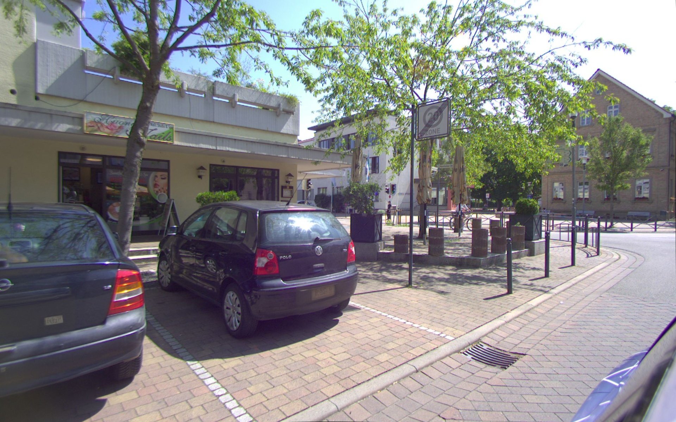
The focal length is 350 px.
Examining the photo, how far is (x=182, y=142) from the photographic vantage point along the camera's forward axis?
9.86 meters

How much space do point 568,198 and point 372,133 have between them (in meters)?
37.5

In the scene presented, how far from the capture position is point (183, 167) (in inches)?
468

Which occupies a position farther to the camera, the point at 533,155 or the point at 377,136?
the point at 377,136

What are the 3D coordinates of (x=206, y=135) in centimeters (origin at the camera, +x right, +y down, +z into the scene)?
(-374, -204, 1029)

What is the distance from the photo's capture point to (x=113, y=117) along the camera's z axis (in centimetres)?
869

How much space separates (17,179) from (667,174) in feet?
154

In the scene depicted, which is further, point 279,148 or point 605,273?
point 279,148

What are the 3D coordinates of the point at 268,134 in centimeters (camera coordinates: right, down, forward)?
(-259, -278, 1402)

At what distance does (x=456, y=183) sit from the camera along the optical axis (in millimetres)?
12873

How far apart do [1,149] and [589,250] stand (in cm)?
1635

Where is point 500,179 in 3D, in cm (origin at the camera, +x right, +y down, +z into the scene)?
(2934, -462, 6129)

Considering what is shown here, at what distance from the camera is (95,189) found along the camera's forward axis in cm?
1840

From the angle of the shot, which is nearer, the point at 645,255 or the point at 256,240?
the point at 256,240

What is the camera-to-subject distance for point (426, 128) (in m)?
6.24

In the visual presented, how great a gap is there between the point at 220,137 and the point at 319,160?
3821mm

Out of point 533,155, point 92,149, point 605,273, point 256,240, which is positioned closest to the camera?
point 256,240

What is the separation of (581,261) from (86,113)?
546 inches

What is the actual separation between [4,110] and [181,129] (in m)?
4.78

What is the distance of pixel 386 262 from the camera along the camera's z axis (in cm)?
819

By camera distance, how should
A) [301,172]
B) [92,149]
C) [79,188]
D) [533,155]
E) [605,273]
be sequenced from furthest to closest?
1. [301,172]
2. [79,188]
3. [92,149]
4. [533,155]
5. [605,273]

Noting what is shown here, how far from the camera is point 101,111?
10.4 m

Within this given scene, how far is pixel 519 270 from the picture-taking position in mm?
7420
